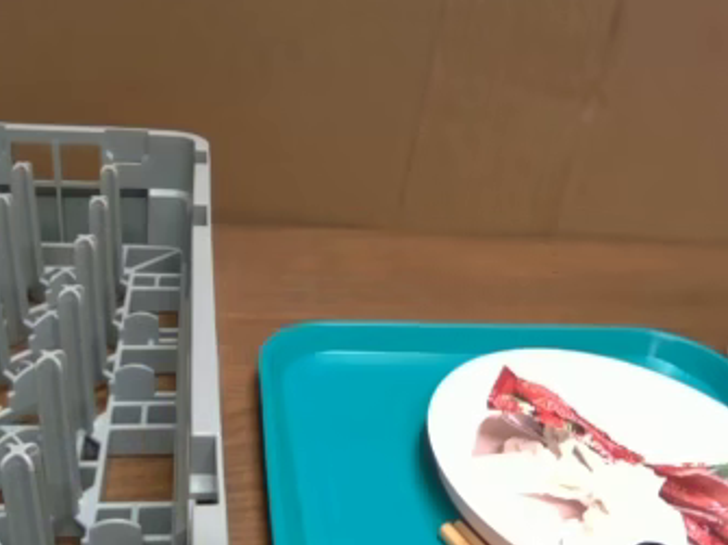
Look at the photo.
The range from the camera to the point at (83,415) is 32.0 cm.
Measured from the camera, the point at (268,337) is 41.7 cm away.
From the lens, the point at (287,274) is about 53.7 cm away.
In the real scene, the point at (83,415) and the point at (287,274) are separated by 23.9 cm, point to point.
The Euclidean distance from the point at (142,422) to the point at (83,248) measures 9.0 cm.
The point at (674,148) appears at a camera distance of 65.2 cm.
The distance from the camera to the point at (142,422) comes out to 33.6 cm.
